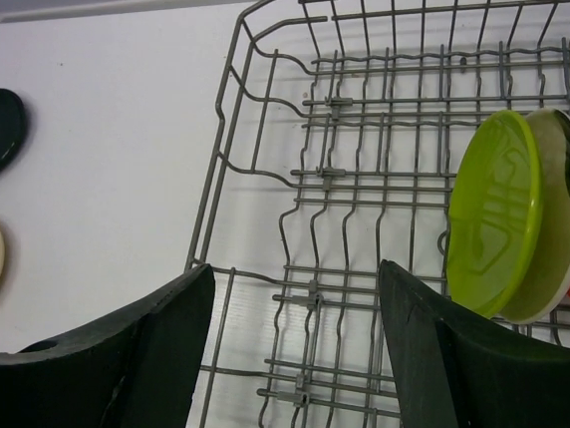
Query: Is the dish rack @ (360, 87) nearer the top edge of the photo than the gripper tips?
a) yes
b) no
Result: a
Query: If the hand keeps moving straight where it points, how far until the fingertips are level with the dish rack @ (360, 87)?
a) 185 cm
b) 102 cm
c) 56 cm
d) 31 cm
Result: d
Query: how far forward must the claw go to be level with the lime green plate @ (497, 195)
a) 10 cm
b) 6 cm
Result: a
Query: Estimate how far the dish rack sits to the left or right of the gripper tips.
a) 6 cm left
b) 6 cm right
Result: b
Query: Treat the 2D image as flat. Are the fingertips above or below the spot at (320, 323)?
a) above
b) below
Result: a
